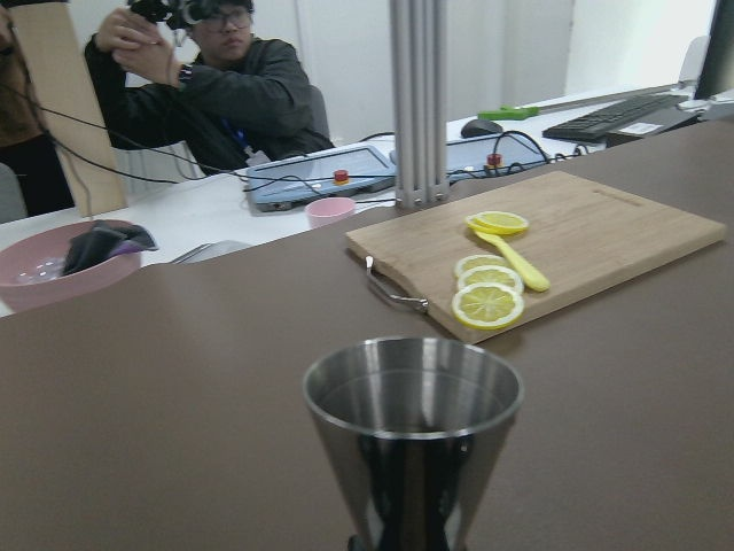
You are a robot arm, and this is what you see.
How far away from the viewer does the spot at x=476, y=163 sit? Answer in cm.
Somewhere near 107 cm.
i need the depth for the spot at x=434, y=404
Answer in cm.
15 cm, roughly.
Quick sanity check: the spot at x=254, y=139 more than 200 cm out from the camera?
No
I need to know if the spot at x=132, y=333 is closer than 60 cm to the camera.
Yes
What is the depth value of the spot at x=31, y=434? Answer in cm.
The spot at x=31, y=434 sits about 40 cm away.
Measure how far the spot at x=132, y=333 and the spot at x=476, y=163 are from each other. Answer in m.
0.77 m or so.
